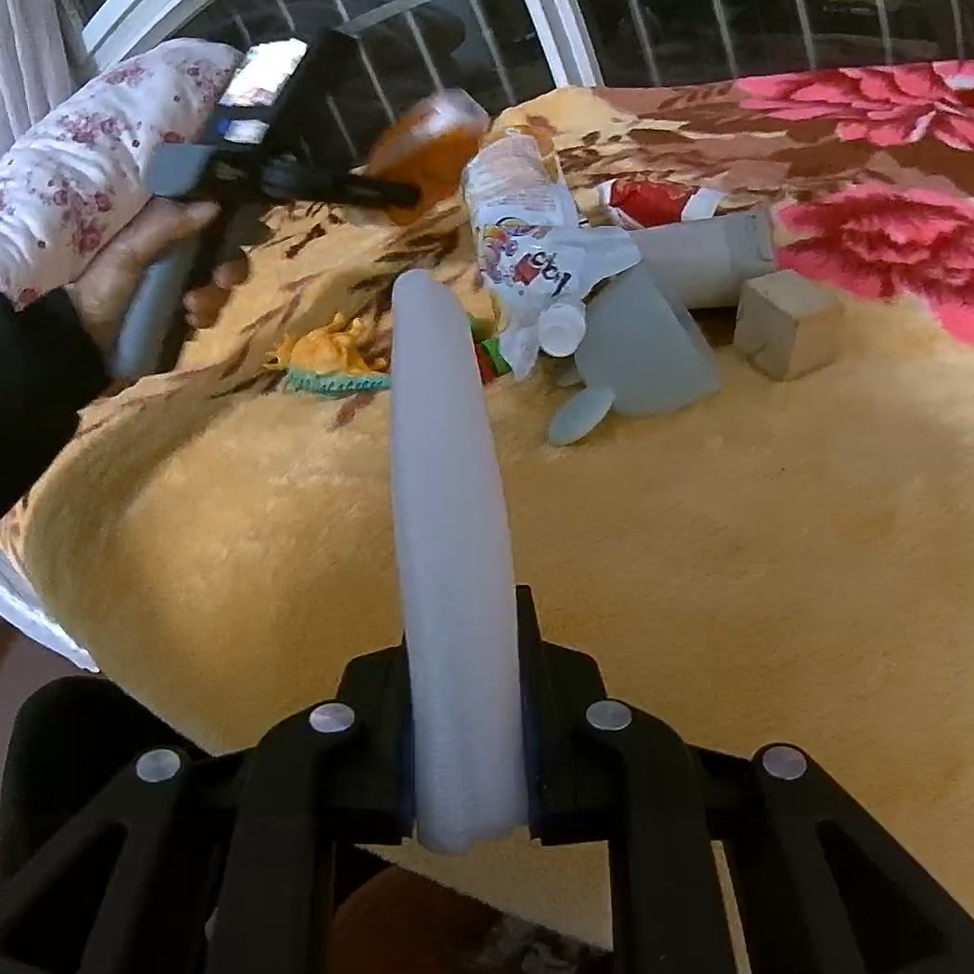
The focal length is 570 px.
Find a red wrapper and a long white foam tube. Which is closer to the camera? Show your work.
Red wrapper: pixel (654, 200), depth ≈ 28.7 cm
Long white foam tube: pixel (450, 515), depth ≈ 9.6 cm
Comparison: 9.6 < 28.7
Closer: long white foam tube
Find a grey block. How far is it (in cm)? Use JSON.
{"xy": [784, 330], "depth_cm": 20.5}
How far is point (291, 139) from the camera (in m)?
0.25
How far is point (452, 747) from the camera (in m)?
0.08
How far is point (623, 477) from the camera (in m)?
0.20
